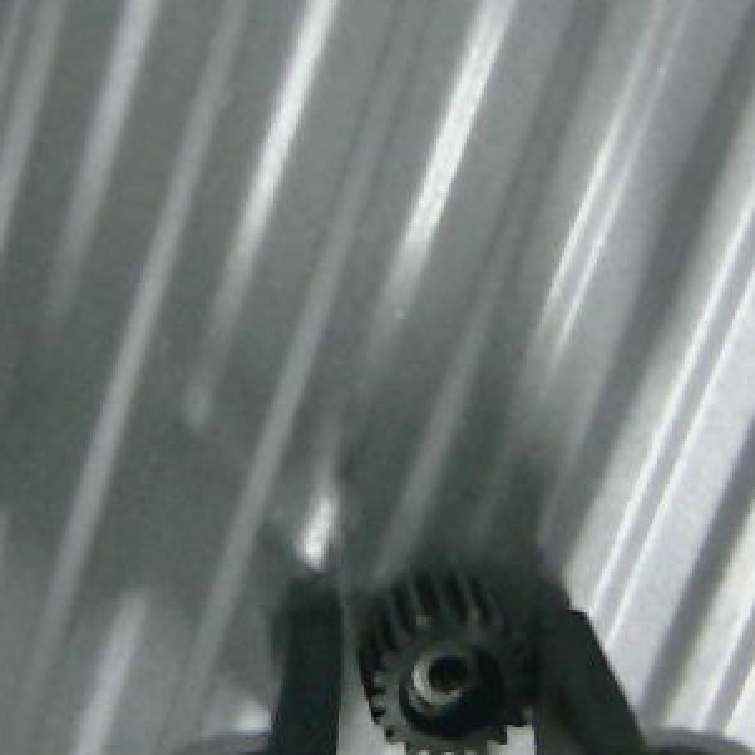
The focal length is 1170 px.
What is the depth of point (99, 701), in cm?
15.5
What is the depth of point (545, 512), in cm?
15.2
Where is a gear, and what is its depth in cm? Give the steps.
Location: (442, 663)
Edges: (359, 665), (530, 665)
Size in pixels = 530 - 359 = 171 px
Actual size ≈ 2.1 cm
Depth = focal length × actual size / size in pixels = 1170 × 2.1 / 171 = 14.4 cm
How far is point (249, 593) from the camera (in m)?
0.153
